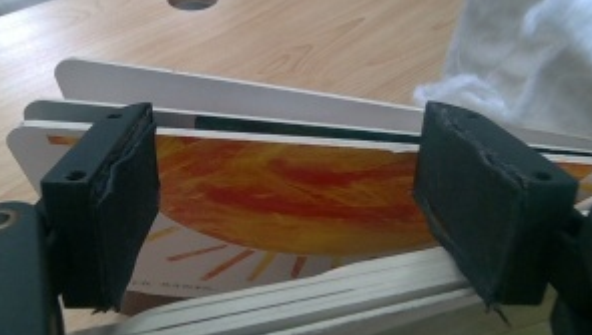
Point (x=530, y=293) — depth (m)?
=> 0.080
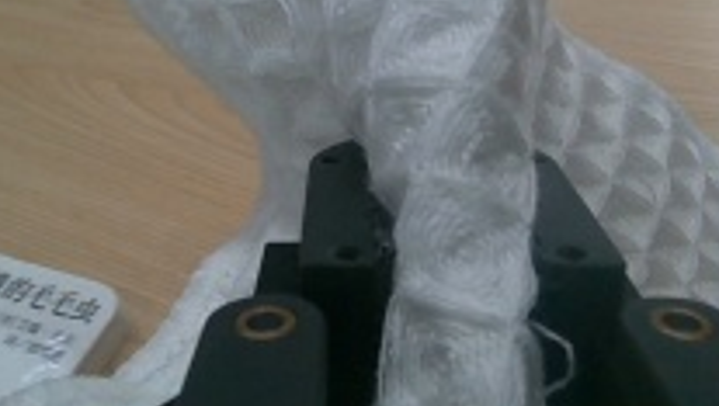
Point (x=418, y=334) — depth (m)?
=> 0.072
